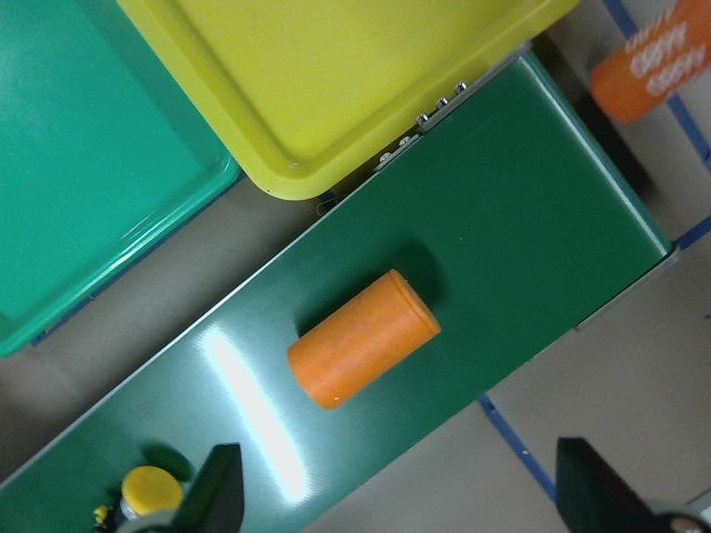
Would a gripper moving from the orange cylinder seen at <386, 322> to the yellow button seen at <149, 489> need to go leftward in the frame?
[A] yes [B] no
A
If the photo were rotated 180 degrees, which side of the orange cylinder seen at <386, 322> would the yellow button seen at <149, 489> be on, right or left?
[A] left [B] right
B
